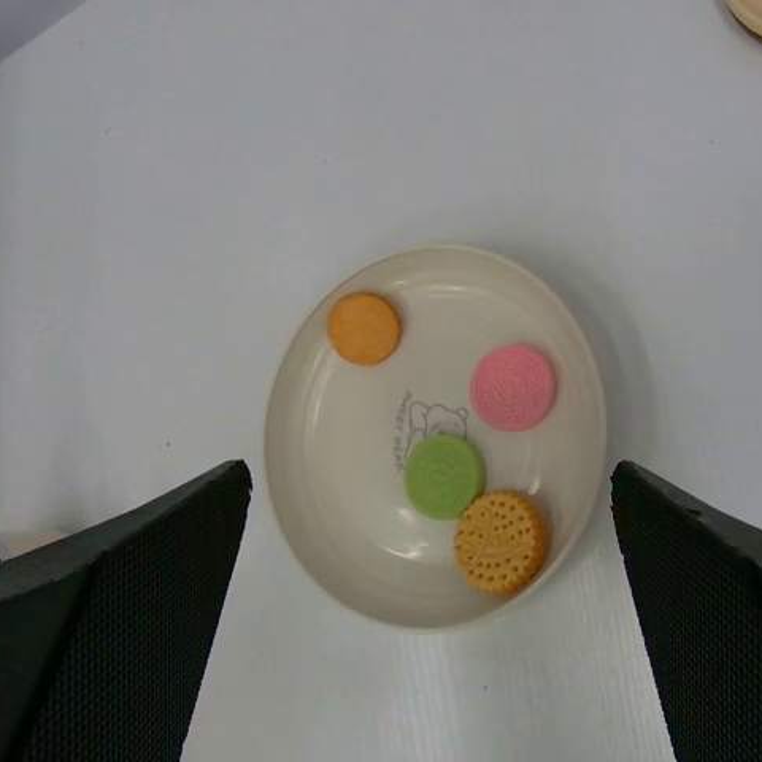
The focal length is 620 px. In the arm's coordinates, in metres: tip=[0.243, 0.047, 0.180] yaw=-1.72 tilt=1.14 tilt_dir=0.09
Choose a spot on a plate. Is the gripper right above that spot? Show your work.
Plate: pixel (343, 424)
Spot straight below the gripper: (582, 493)
Gap right in the picture ≈ -0.139 m
Gap up in the picture ≈ 0.042 m
Picture right, in the arm's axes = (cos(yaw), sin(yaw)) = (cos(-1.72), sin(-1.72)) = (-0.149, -0.989)
Picture up, in the arm's axes = (-sin(yaw), cos(yaw)) = (0.989, -0.149)
Move = gap right × picture right + gap up × picture up = -0.139 × (-0.149, -0.989) + 0.042 × (0.989, -0.149) = (0.062, 0.131) m
Target = tip + move = (0.243, 0.047) + (0.062, 0.131) = (0.305, 0.178) m
Distance to move = √(0.062² + 0.131²) = 0.145 m
Lined up (within 0.02 m)? 0.145 ≥ 0.02, so no
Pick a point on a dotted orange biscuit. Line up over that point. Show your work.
Dotted orange biscuit: pixel (502, 532)
Spot straight below the gripper: (582, 493)
Gap right in the picture ≈ -0.038 m
Gap up in the picture ≈ -0.017 m
Picture right, in the arm's axes = (cos(yaw), sin(yaw)) = (cos(-1.72), sin(-1.72)) = (-0.149, -0.989)
Picture up, in the arm's axes = (-sin(yaw), cos(yaw)) = (0.989, -0.149)
Move = gap right × picture right + gap up × picture up = -0.038 × (-0.149, -0.989) + (-0.017) × (0.989, -0.149) = (-0.011, 0.040) m
Target = tip + move = (0.243, 0.047) + (-0.011, 0.040) = (0.232, 0.087) m
Distance to move = √((-0.011)² + 0.040²) = 0.041 m
Lined up before moving (within 0.02 m)? 0.041 ≥ 0.02, so no
